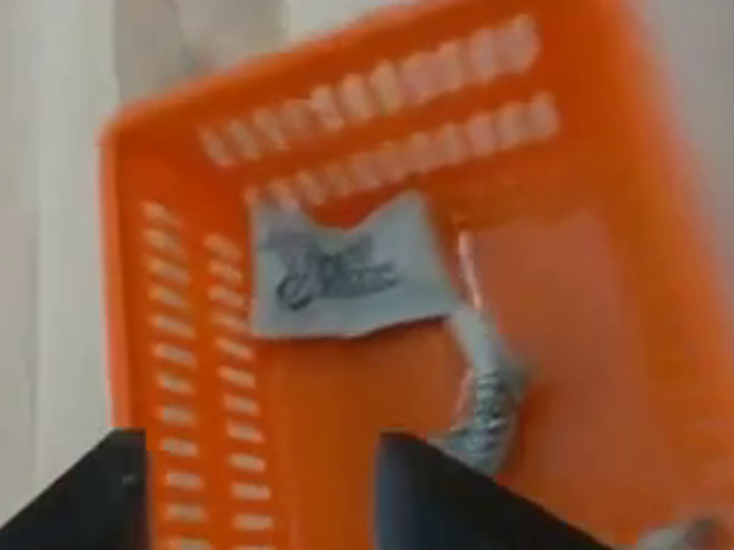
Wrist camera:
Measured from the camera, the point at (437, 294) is 22.3 centimetres away.
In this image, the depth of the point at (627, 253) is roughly 22.0 centimetres.
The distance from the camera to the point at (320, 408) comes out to 23.1 centimetres.
